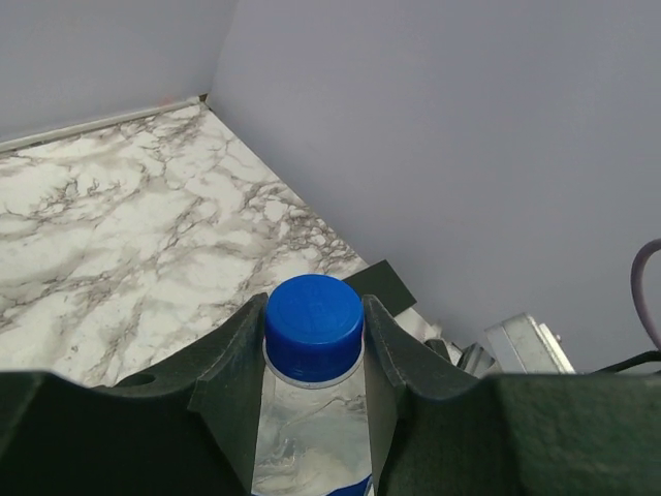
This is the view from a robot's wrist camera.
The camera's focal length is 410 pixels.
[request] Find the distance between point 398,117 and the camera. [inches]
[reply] 25.7 inches
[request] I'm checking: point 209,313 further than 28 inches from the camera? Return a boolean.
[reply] false
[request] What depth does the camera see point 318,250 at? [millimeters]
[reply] 733 millimeters
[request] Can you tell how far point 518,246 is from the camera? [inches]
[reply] 25.5 inches
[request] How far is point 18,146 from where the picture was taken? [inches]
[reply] 22.1 inches
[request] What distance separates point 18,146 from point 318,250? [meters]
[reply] 0.472 meters
